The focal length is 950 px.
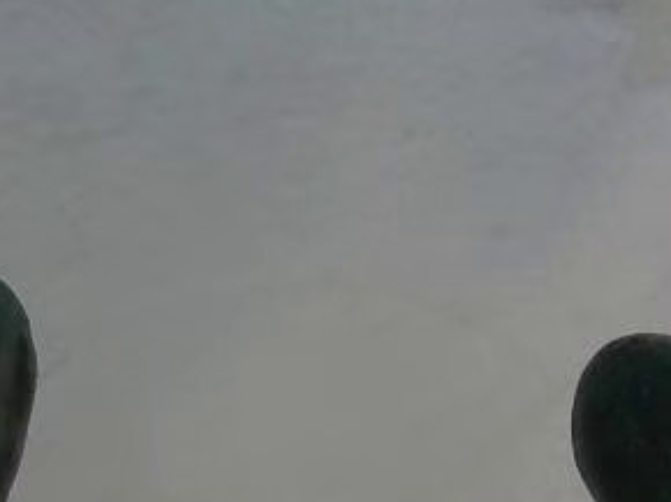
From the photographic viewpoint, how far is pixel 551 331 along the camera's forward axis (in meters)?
0.397

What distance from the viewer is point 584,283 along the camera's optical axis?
39.1cm

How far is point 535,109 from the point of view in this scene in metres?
0.329

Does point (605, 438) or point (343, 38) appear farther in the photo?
point (343, 38)

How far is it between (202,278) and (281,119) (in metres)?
0.055

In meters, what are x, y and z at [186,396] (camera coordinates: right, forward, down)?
(-0.050, 0.313, 0.049)

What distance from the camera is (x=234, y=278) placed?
298mm

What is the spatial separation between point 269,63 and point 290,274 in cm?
7.5

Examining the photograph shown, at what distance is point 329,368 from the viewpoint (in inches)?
13.47

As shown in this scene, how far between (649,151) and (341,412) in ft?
0.502

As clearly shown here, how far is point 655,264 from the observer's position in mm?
410

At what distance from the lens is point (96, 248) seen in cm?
26.7

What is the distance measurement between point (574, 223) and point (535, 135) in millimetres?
51

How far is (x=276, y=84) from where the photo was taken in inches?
10.62

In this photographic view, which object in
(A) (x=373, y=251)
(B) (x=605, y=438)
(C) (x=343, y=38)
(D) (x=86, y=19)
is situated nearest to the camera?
(B) (x=605, y=438)

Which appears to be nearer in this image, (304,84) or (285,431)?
(304,84)

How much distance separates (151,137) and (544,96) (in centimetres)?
14.0

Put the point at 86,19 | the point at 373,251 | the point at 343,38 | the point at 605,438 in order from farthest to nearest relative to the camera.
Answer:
1. the point at 373,251
2. the point at 343,38
3. the point at 86,19
4. the point at 605,438

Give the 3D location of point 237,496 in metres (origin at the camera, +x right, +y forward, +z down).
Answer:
(-0.037, 0.352, 0.093)

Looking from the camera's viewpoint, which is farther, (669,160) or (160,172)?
(669,160)

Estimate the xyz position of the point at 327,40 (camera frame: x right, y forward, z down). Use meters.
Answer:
(-0.003, 0.271, -0.059)

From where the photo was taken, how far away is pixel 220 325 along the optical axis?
30.6 cm
